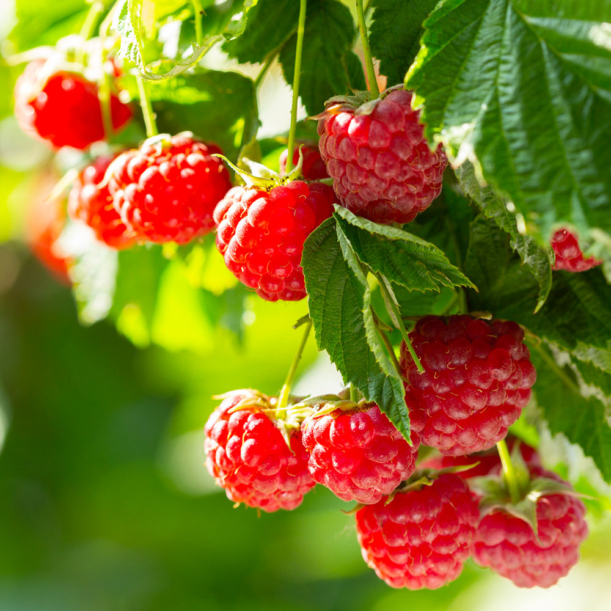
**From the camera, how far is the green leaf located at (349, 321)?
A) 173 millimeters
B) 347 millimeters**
A) 173 millimeters

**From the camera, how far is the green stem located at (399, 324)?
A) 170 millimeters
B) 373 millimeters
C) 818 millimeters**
A) 170 millimeters

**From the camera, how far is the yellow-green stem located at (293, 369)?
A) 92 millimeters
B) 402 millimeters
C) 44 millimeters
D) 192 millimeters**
D) 192 millimeters

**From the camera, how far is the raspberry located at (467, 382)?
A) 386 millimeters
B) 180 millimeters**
B) 180 millimeters

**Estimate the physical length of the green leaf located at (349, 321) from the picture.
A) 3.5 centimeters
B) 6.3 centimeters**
A) 3.5 centimeters

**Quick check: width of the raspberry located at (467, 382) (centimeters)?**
2.1 centimeters

